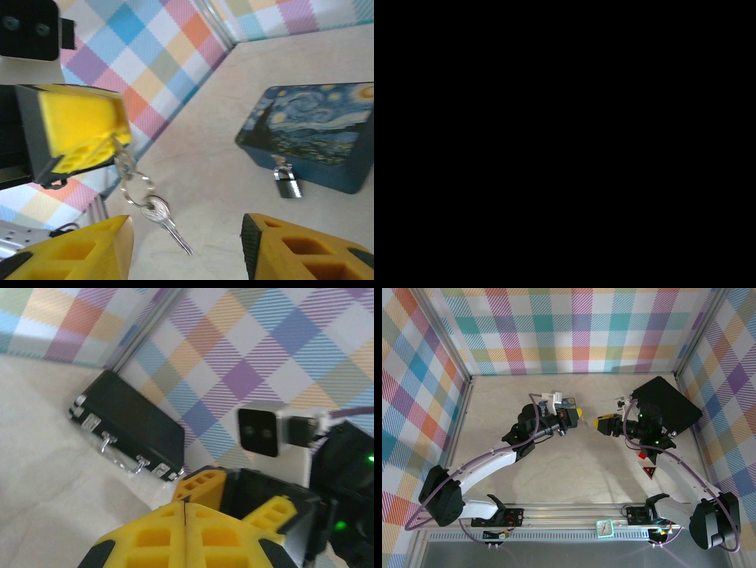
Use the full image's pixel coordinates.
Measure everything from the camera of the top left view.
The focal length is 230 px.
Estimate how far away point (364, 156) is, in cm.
27.3
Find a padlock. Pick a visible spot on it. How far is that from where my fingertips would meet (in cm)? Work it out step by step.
Where the fingertips would meet: at (188, 227), depth ≈ 9.3 cm
Padlock: at (288, 185), depth ≈ 32.9 cm
Ahead = object depth − fingertip depth = 32.9 − 9.3 = 23.6 cm
Right of the fingertips ≈ 14.8 cm
Down from the fingertips ≈ 3.0 cm
Straight-line distance = √(ahead² + right² + down²) = √(23.6² + 14.8² + 3.0²) = 28.0 cm
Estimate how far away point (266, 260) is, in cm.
6.8
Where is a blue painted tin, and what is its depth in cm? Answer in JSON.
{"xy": [316, 131], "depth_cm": 29.5}
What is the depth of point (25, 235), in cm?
41.7
